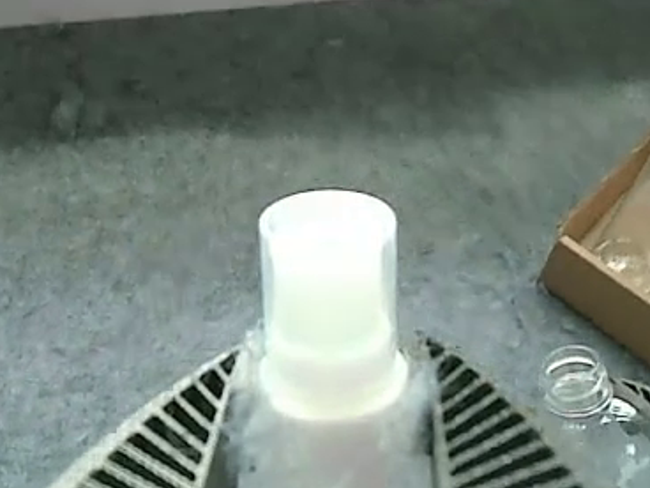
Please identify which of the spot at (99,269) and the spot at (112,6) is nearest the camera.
The spot at (99,269)
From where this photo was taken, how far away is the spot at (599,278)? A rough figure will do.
396 mm
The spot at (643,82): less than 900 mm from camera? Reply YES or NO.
YES
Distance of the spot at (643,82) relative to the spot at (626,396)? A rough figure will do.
326 mm
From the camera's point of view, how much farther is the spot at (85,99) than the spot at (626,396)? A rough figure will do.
212 mm
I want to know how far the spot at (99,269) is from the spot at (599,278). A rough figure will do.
253 mm
